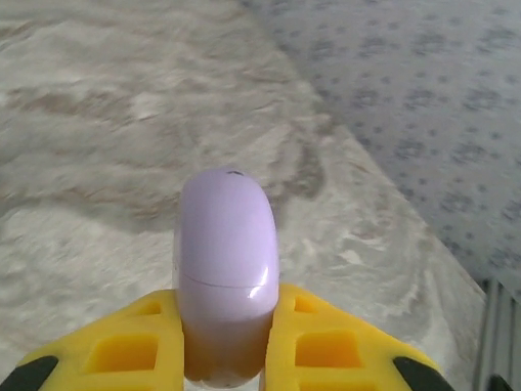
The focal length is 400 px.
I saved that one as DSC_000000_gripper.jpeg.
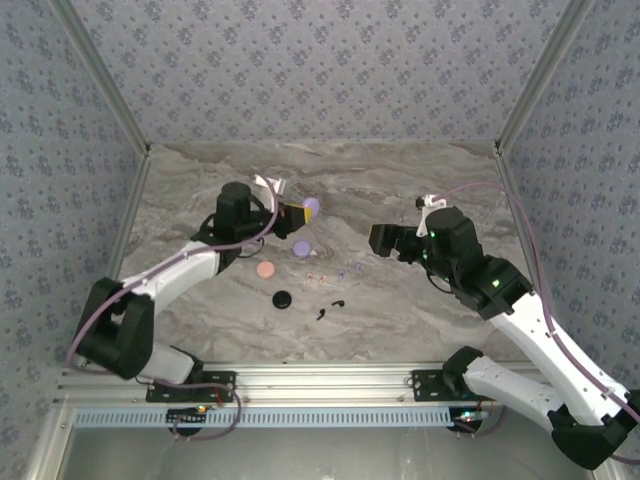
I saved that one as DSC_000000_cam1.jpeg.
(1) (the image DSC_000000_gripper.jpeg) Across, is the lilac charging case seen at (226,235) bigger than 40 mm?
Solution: No
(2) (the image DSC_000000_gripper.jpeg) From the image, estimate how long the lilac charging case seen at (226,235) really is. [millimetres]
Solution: I'd say 44 mm.
